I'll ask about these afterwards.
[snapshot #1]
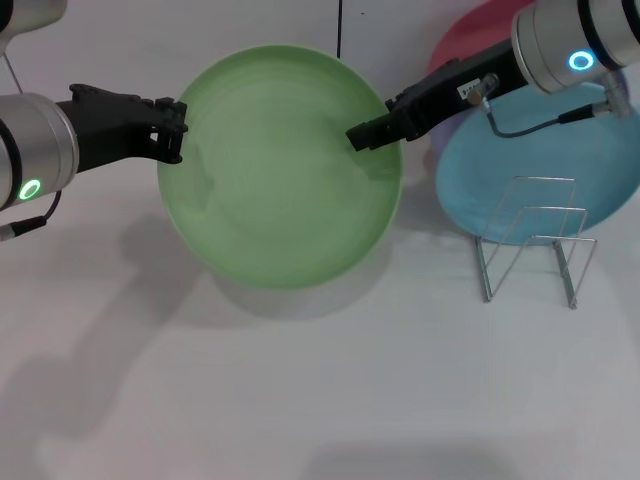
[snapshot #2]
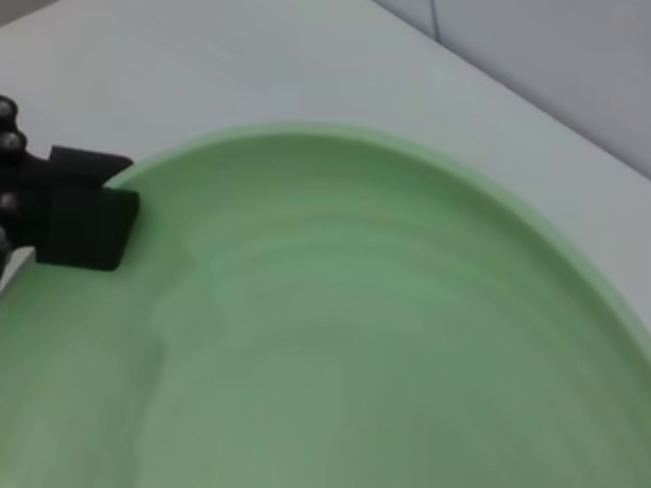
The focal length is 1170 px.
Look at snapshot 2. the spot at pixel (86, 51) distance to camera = 70.7 cm
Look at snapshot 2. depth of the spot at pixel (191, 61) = 68.1 cm
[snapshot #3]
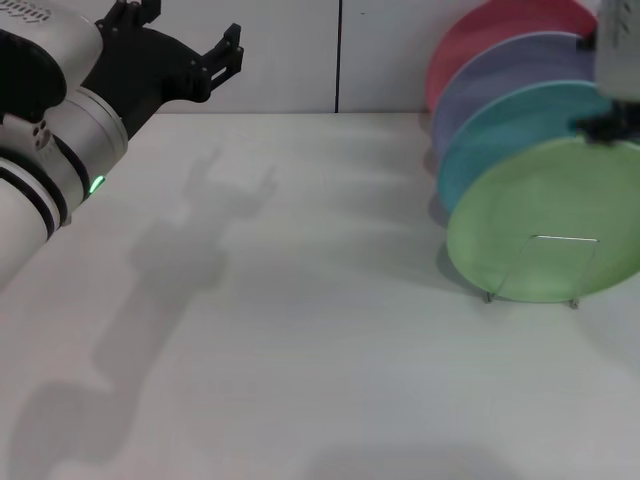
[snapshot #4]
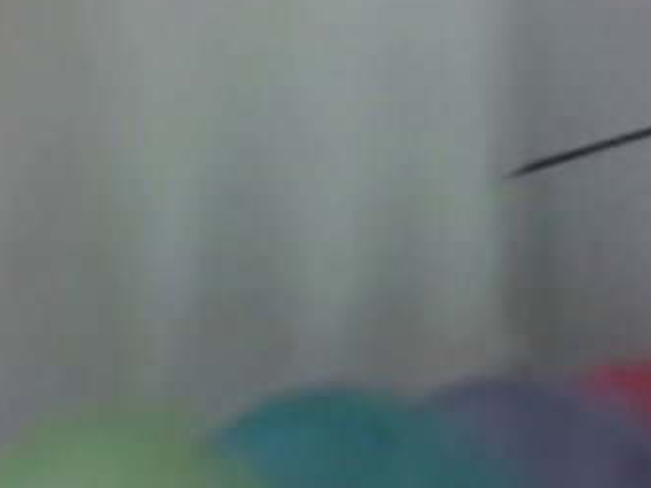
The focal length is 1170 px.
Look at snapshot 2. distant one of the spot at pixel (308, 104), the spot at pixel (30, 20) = the spot at pixel (30, 20)
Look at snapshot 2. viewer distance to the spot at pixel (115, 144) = 63.6 cm
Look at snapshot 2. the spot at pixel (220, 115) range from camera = 63.9 cm
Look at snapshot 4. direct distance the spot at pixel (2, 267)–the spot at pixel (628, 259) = 27.3 cm
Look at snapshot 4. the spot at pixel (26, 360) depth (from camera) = 38.6 cm
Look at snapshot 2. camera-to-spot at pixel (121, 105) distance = 66.0 cm
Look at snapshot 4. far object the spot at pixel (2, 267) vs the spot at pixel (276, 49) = the spot at pixel (276, 49)
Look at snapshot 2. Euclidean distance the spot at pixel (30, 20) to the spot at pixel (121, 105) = 12.8 cm
